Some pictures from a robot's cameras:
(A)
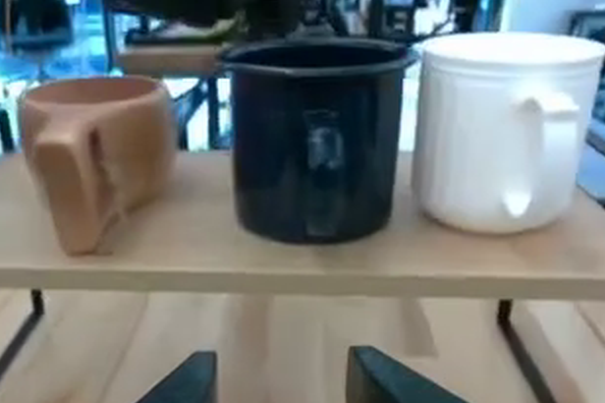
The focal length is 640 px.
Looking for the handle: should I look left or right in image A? right
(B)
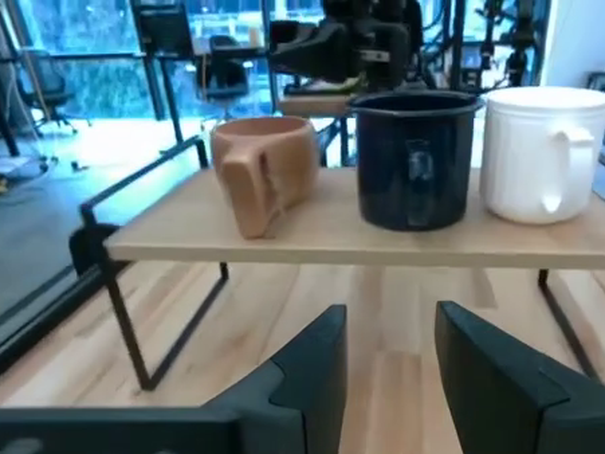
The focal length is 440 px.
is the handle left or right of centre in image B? right
